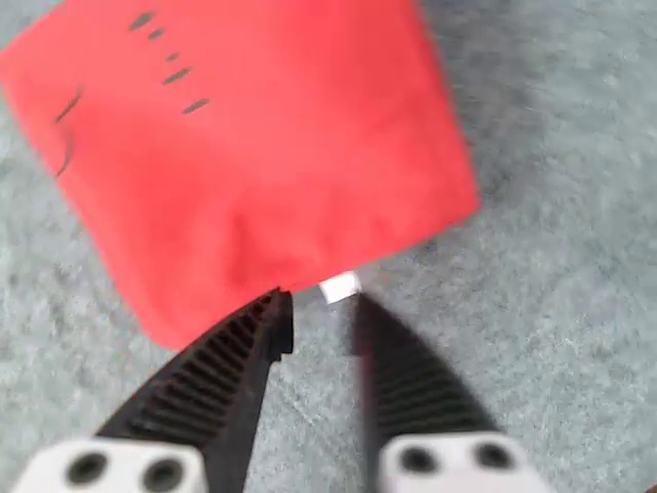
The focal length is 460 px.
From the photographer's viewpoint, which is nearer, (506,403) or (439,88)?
(439,88)

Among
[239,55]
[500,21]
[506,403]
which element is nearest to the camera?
[239,55]

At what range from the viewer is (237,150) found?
19.3 cm

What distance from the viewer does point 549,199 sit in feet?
0.814

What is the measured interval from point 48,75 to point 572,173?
0.822 ft

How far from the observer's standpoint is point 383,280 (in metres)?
0.262

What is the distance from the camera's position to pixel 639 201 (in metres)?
0.244

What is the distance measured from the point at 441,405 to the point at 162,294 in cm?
13.6

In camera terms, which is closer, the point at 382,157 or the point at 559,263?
the point at 382,157

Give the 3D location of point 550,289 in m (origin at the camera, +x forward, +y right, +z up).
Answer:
(0.255, 0.124, -0.027)

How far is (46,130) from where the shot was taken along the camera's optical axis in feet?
0.650

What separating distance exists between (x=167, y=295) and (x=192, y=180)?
0.049 meters

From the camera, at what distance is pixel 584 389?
0.863 ft

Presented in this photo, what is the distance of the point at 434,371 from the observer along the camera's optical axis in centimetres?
10.0

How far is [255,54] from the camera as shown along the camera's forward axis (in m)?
0.182

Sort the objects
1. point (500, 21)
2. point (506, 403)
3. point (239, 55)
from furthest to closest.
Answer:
point (506, 403) → point (500, 21) → point (239, 55)

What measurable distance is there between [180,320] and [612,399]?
239 millimetres

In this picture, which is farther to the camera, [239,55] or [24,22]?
[24,22]

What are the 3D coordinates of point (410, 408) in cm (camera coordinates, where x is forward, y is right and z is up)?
(8.9, 1.7, -3.2)

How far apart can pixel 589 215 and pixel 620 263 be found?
0.031 m

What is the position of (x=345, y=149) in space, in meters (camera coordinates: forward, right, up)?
(0.188, 0.009, 0.036)

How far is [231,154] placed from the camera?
0.193m
